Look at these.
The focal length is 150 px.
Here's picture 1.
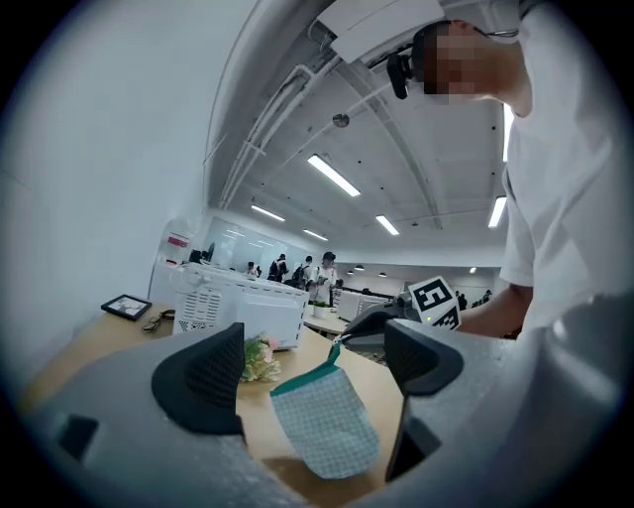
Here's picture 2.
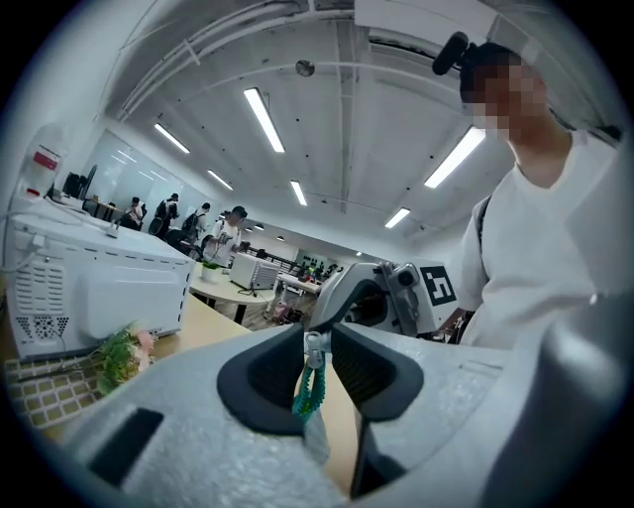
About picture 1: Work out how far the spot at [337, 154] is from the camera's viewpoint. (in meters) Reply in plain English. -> Roughly 2.94 meters from the viewpoint.
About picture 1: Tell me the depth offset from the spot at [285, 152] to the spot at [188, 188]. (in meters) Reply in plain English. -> About -1.73 meters.
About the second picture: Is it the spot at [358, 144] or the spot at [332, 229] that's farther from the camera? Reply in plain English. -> The spot at [332, 229] is deeper.
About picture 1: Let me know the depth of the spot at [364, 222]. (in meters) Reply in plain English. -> It's about 5.64 meters away.
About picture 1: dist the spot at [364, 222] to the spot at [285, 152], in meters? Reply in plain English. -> Close to 3.79 meters.
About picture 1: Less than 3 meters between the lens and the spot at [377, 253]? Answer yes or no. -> No.
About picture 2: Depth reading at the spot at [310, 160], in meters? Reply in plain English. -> 3.51 meters from the camera.
